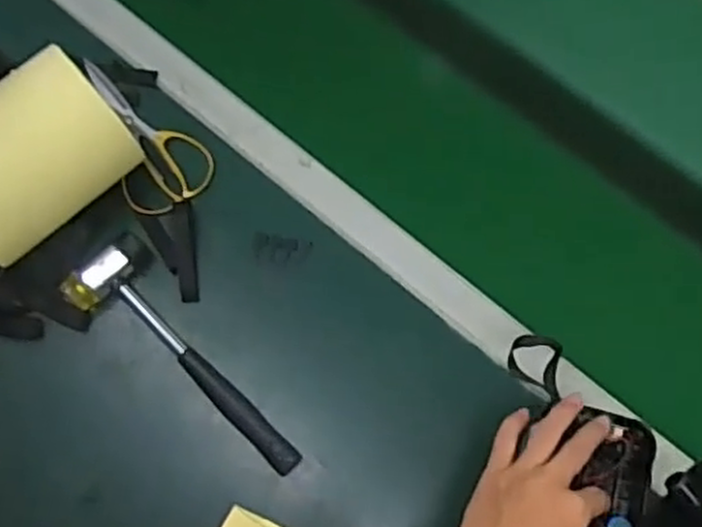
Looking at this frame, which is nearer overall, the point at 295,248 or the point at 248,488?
the point at 248,488

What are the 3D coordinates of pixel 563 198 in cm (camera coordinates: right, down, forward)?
(18.9, -5.8, 69.2)

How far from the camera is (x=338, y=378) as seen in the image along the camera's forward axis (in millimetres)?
665

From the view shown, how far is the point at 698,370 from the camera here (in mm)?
648

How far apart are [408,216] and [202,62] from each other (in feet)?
0.852

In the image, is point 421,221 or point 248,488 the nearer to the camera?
point 248,488

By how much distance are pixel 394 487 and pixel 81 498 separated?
268 mm

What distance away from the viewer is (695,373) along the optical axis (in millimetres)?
648

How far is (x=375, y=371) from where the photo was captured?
668 mm

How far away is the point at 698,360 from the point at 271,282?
0.372 meters

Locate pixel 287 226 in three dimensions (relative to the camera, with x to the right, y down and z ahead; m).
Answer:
(-0.060, -0.033, 0.699)

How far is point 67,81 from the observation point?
611mm

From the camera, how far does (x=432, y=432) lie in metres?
0.657

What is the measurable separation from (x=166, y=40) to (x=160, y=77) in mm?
48

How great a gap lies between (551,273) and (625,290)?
6.4 centimetres

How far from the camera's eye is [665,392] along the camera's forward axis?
654 mm

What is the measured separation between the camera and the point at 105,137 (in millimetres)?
636

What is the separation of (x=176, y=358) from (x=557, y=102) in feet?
1.394

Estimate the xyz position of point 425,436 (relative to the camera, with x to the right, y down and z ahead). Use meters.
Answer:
(0.063, 0.151, 0.656)

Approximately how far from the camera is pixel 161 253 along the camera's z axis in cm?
68.6
